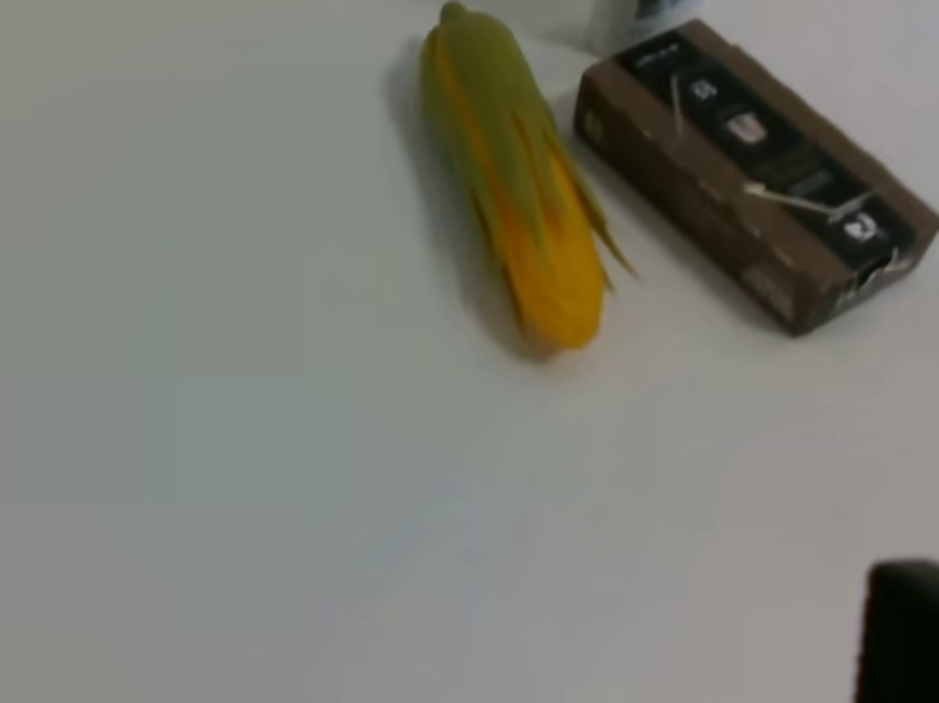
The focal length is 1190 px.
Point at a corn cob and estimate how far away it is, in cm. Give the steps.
Position in the image: (514, 170)
Edges: (466, 196), (567, 151)
Size in pixels = sqrt((567 - 466)^2 + (196 - 151)^2) = 111 px
Real size ≈ 5.1 cm
Depth = focal length * real size / size in pixels = 1190 * 5.1 / 111 = 54.7 cm
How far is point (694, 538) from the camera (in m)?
0.473
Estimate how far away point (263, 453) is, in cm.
49.5
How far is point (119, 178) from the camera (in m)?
0.585
